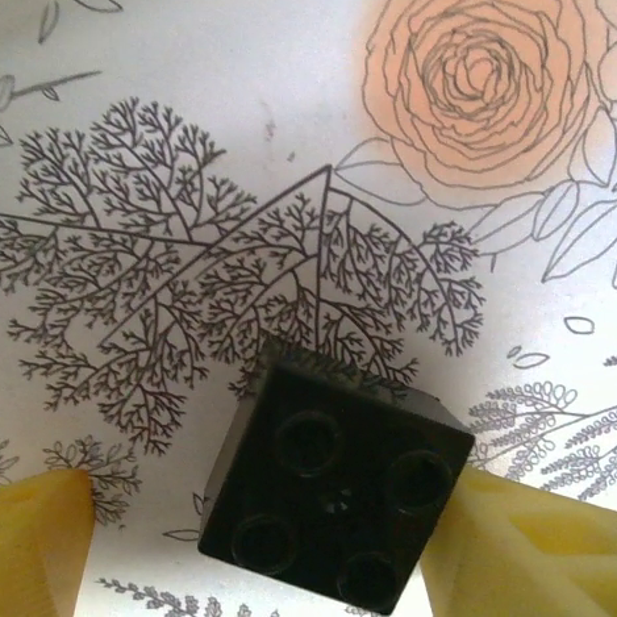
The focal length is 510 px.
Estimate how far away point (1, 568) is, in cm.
6.3
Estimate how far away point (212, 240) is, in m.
0.087
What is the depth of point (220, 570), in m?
0.097
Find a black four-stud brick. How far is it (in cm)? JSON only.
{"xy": [334, 505], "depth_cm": 7.6}
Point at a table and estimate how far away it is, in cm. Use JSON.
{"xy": [209, 117], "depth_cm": 8.4}
